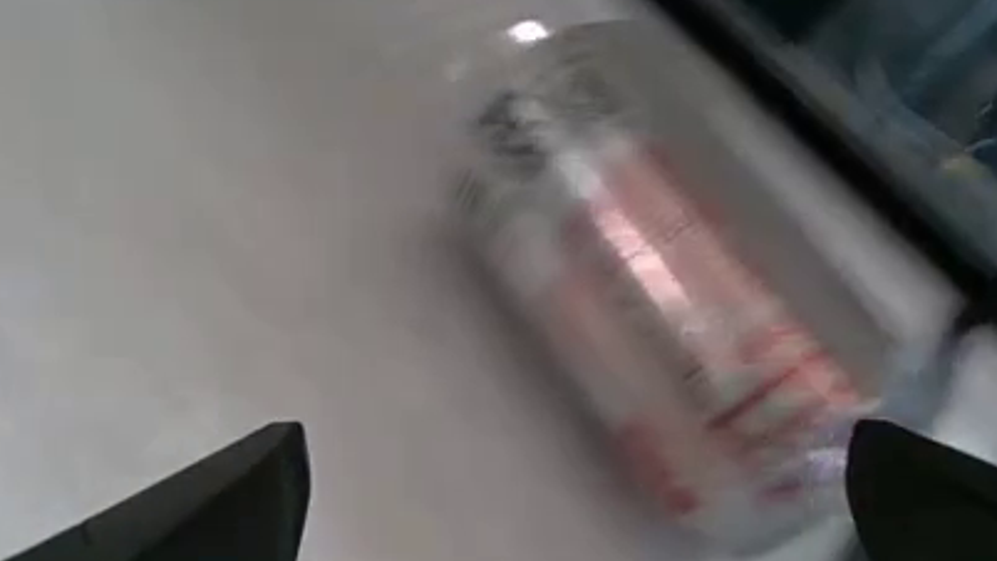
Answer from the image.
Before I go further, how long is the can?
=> approximately 12 centimetres
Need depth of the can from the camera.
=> approximately 17 centimetres
